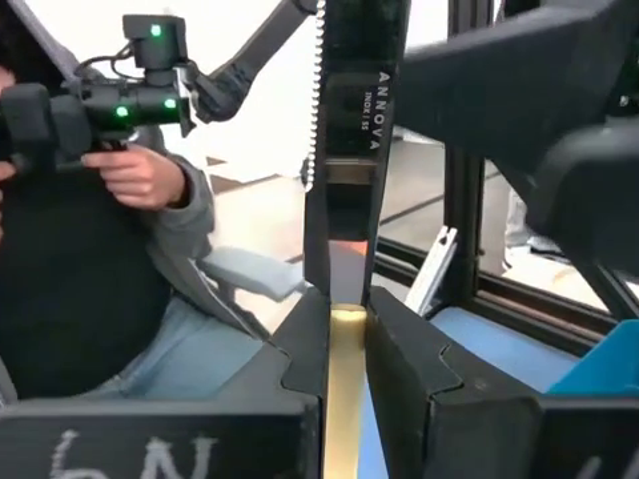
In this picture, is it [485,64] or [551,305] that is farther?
[551,305]

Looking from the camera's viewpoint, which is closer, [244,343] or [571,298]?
[571,298]

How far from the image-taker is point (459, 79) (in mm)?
95

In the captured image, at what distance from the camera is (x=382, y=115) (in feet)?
0.243

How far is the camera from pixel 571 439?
0.037m

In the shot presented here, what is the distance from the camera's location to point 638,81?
0.116 metres

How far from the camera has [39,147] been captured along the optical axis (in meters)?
0.405

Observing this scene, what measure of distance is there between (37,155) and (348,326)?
0.433 m

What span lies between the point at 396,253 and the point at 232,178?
307.9 cm

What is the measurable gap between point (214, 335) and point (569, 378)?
551 mm

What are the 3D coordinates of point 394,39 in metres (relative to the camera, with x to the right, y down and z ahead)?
(0.012, -0.031, 0.068)

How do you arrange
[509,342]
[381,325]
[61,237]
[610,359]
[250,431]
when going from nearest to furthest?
[250,431] < [381,325] < [610,359] < [509,342] < [61,237]

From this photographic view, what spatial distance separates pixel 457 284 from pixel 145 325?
0.478 m

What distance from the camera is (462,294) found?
54.2cm

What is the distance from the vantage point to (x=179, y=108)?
0.460 meters

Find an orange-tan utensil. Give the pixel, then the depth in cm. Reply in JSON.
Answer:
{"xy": [344, 386], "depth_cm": 9.6}

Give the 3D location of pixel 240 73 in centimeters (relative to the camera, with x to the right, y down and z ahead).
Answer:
(-10.1, -21.1, 54.6)

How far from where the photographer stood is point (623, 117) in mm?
118
